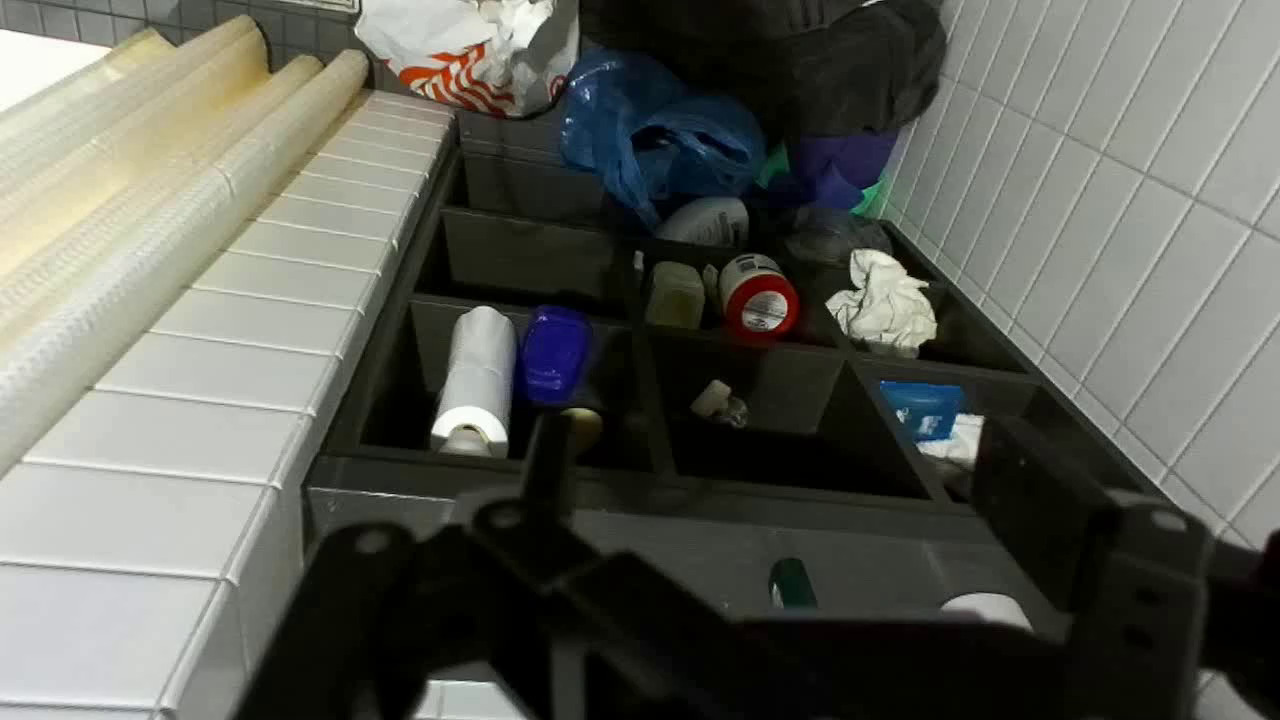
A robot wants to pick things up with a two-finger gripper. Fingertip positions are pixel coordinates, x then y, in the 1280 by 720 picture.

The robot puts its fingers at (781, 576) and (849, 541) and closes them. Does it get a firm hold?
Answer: No

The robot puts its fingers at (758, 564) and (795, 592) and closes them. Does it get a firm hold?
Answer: Yes

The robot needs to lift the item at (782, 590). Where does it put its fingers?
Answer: [[761, 578], [811, 568]]

